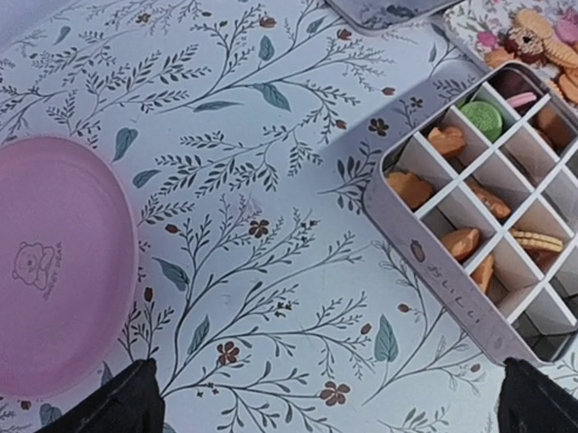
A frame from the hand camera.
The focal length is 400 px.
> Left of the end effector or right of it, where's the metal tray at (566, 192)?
right
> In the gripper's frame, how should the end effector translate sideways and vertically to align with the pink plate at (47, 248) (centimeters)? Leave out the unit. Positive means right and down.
-21.3, 6.4
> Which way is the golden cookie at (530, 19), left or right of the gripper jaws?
right
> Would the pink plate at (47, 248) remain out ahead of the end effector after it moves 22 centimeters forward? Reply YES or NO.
NO
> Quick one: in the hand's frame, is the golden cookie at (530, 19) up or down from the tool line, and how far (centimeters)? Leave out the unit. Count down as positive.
-8.8
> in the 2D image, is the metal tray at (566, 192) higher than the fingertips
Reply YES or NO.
YES
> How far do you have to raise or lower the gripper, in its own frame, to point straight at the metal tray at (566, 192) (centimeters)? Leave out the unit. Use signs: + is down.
3.9
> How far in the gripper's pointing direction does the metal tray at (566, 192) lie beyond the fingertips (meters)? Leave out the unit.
0.187
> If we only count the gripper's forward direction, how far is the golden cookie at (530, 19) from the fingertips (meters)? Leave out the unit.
0.375
